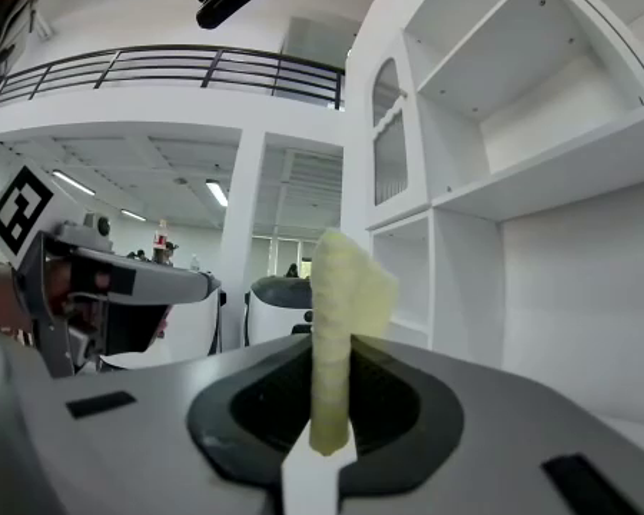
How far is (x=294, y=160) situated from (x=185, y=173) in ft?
6.17

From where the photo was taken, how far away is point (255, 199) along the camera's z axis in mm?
1823

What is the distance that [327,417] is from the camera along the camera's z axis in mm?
92

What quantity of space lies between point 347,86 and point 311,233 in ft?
12.49

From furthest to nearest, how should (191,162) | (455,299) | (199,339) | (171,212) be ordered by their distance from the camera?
(171,212) > (191,162) > (199,339) > (455,299)

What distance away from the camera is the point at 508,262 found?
0.45 meters

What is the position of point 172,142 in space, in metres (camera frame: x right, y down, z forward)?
(-2.033, -1.484, 2.336)

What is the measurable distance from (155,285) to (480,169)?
2.226ft

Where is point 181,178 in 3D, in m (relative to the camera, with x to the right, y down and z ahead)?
(-2.374, -1.269, 3.115)

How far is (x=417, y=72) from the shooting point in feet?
1.44

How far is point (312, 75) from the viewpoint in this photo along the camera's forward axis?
7.136ft

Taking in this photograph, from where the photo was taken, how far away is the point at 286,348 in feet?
0.30

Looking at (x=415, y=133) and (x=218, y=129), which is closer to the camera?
(x=415, y=133)

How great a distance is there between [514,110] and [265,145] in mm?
2039

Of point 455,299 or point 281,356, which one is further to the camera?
point 455,299

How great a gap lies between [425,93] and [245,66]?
108.29 inches

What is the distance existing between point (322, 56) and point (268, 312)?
13.499ft

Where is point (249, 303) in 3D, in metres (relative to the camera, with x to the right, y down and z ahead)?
(-0.391, 0.255, 1.146)

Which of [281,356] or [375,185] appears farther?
[375,185]

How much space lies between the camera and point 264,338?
949 millimetres

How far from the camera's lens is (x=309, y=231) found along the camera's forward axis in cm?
549.7

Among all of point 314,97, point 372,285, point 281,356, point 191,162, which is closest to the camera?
point 281,356

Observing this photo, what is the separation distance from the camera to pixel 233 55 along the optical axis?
1947mm
